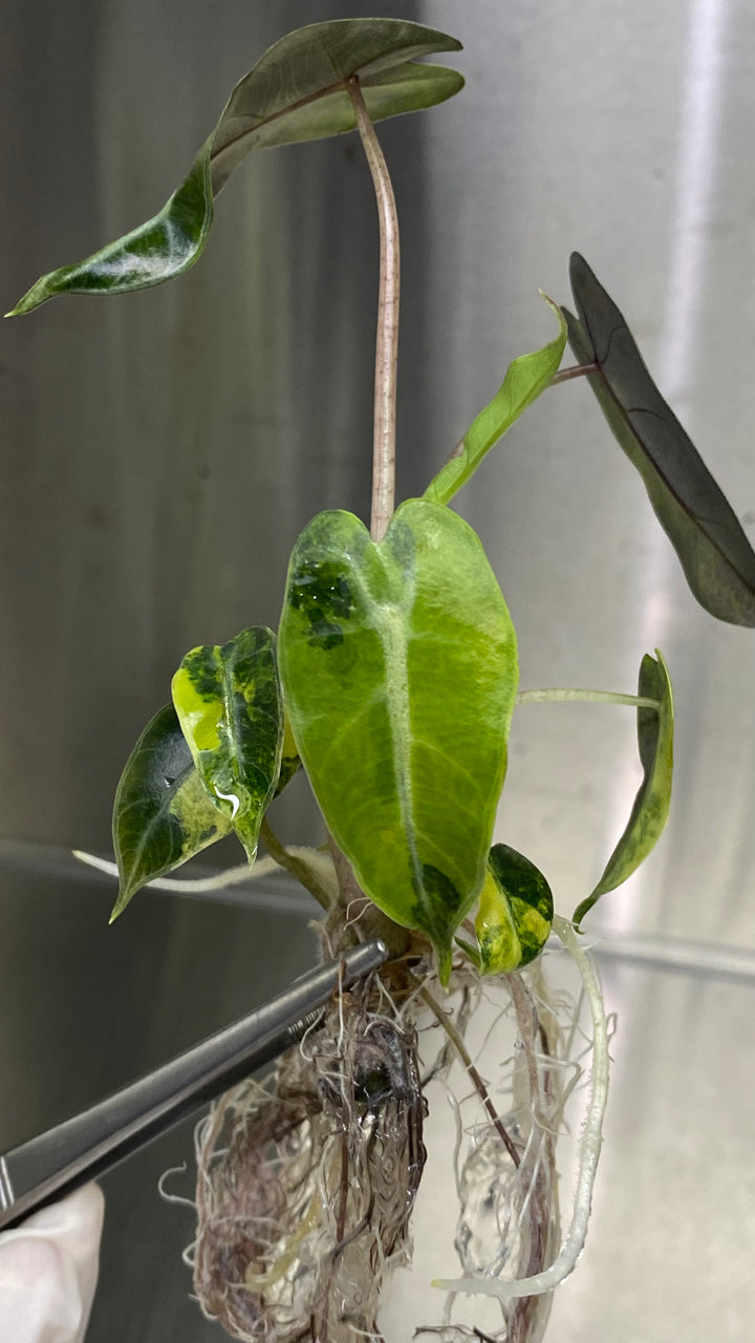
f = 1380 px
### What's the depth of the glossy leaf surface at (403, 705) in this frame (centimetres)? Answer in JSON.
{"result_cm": 16.8}

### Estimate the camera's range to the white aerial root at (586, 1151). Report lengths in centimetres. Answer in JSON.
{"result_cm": 20.5}

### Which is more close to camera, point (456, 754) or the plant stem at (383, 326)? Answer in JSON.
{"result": "point (456, 754)"}

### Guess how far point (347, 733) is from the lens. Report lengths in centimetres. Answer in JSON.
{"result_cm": 16.8}

